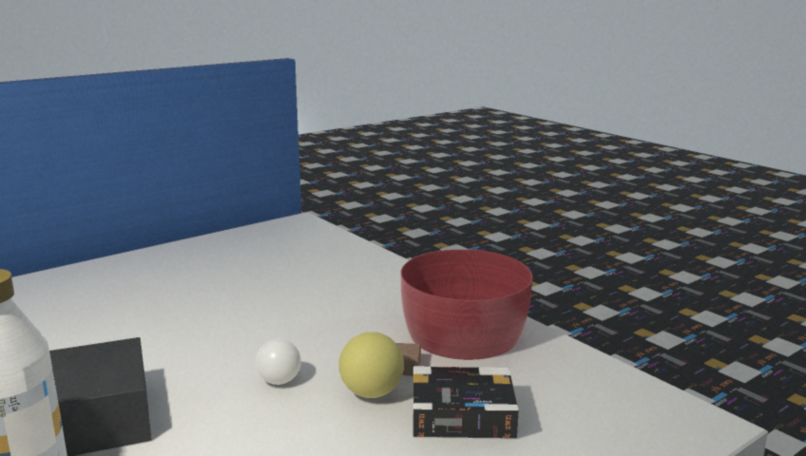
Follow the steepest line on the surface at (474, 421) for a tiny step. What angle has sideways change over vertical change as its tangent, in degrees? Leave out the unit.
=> 0
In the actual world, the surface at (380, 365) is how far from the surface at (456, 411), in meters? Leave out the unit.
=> 0.077
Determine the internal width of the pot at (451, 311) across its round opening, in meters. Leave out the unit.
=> 0.129
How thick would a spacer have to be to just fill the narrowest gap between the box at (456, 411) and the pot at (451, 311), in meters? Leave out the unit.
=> 0.053
